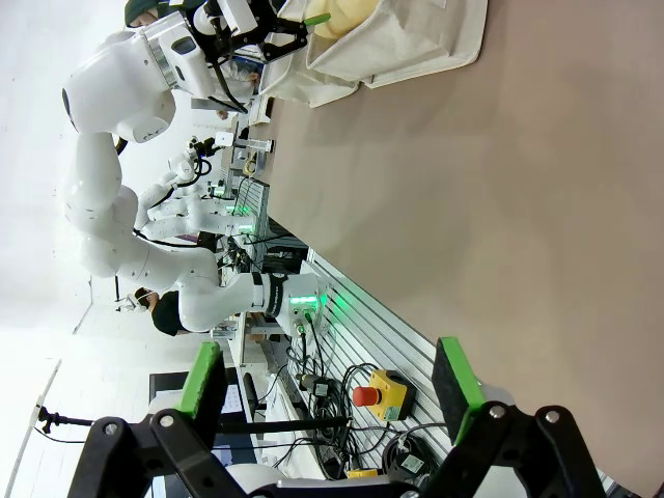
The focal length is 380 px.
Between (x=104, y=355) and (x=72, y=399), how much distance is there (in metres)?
0.90

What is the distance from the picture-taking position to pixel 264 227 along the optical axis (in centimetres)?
208.7

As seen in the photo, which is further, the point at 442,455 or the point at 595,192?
the point at 442,455

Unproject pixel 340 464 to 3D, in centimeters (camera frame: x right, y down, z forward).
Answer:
(2.0, 50.0, 82.0)

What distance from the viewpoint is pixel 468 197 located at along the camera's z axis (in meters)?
0.38

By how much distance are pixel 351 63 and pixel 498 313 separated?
1.222 feet

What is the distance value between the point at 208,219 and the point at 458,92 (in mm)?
1926

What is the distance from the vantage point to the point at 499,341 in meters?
0.32

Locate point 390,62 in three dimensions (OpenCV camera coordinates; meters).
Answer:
(0.073, -0.245, 0.431)

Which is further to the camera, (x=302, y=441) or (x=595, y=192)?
(x=302, y=441)

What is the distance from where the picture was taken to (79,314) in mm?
4633

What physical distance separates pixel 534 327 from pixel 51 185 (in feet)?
19.55

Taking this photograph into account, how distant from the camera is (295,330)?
1079 millimetres

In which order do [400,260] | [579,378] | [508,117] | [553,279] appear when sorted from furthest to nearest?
[400,260] > [508,117] > [553,279] > [579,378]

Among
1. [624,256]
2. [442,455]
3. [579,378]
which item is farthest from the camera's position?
[442,455]

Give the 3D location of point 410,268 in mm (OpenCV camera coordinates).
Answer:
(97, 14, 466)

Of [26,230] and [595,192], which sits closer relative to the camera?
[595,192]

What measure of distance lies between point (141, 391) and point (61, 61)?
475.1 cm

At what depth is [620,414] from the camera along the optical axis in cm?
19.8

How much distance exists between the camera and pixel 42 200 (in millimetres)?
4301

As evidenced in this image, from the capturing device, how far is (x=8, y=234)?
13.467ft

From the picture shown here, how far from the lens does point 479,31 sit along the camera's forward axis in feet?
1.13

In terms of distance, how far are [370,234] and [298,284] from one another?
549mm
